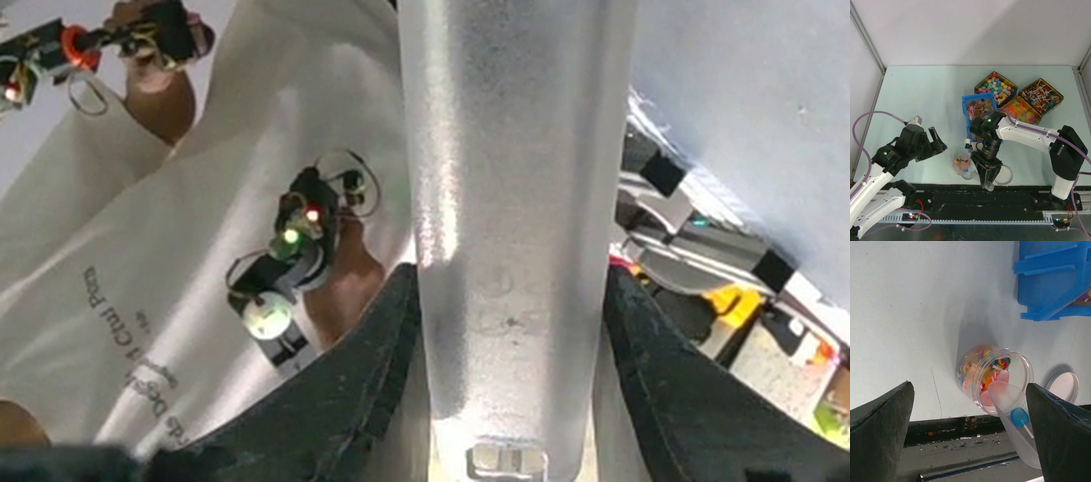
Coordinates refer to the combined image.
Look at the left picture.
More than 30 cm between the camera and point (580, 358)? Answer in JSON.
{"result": false}
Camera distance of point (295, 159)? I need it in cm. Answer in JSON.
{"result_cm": 97.4}
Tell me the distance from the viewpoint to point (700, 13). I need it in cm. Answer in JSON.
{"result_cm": 39.8}
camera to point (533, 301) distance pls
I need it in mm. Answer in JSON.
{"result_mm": 113}
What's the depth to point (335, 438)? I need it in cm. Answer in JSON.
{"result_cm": 8.4}
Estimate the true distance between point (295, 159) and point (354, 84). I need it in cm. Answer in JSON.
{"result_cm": 10.0}
